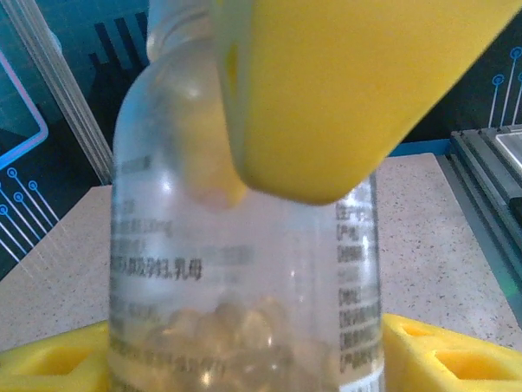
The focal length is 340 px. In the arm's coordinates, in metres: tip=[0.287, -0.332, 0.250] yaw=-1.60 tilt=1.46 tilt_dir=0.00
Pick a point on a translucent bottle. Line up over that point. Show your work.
Translucent bottle: at (245, 312)
Where the gripper would land: (262, 331)
Error right in the picture ~ 0.007 m (as if seen from straight overhead; perspective puts the point's pixel left of the landing spot)
Error up in the picture ~ -0.026 m (as if seen from straight overhead; perspective puts the point's pixel above the landing spot)
Picture right, in the arm's axes = (cos(yaw), sin(yaw)) = (cos(-1.60), sin(-1.60)) = (-0.029, -1.000)
Picture up, in the arm's axes = (-sin(yaw), cos(yaw)) = (1.000, -0.029)
Move = error right * picture right + error up * picture up = 0.007 * (-0.029, -1.000) + (-0.026) * (1.000, -0.029) = (-0.026, -0.006) m
Goal = tip + move = (0.287, -0.332) + (-0.026, -0.006) = (0.261, -0.338) m
Length of the move = sqrt((-0.026)**2 + (-0.006)**2) = 0.027 m
Lined up to begin with (within 0.02 m)? 0.027 >= 0.02, so no
